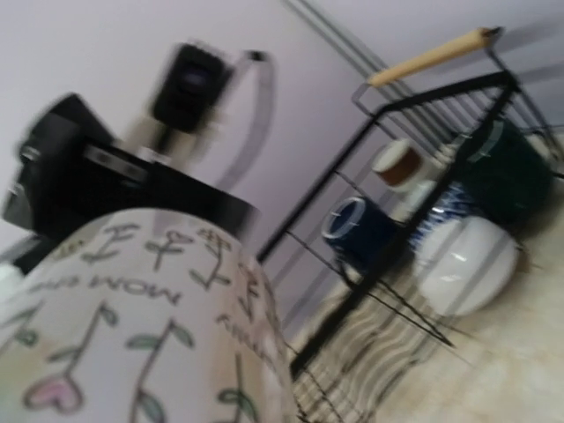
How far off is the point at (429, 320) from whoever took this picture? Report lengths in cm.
Somewhere near 49.2 cm.
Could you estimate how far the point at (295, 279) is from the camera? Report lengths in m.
Estimated at 0.755 m.
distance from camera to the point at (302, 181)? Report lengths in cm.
Close to 75.4 cm.
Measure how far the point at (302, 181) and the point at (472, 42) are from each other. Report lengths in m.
I get 0.403 m.
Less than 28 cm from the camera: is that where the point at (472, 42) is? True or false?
False
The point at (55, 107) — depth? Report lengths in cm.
Roughly 30.5 cm from the viewpoint.
